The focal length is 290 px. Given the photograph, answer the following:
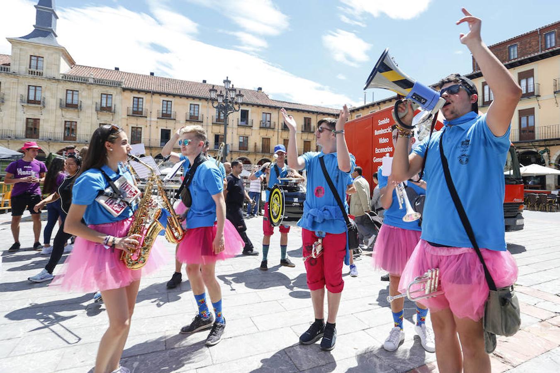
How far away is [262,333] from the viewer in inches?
116

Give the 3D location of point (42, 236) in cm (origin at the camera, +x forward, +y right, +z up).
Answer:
(736, -598, -127)

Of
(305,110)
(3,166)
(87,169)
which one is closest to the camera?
(87,169)

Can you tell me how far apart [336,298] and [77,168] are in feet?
16.6

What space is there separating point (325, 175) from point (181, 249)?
1.60 m

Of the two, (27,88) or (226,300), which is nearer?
(226,300)

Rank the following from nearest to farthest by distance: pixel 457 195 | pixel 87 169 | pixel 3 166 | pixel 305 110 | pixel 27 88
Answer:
pixel 457 195 → pixel 87 169 → pixel 3 166 → pixel 27 88 → pixel 305 110

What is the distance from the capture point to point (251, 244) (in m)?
6.45

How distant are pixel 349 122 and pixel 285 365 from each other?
313 inches

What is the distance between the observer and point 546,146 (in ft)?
74.9

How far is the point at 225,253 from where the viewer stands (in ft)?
9.68

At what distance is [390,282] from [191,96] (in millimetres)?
36600

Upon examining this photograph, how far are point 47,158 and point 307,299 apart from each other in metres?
8.58

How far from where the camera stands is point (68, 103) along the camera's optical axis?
3138cm

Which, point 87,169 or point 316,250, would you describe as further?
point 316,250

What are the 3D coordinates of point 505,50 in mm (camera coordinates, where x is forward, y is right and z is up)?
(27766, 21440, 12896)

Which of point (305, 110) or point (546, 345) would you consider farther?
point (305, 110)

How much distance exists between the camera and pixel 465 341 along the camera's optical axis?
1.61 metres

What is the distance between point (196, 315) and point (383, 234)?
218cm

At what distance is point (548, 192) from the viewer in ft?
64.7

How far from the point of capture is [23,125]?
3009cm

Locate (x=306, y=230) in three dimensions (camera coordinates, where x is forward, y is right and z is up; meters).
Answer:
(2.94, 0.26, -0.44)

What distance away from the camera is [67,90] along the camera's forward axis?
1231 inches
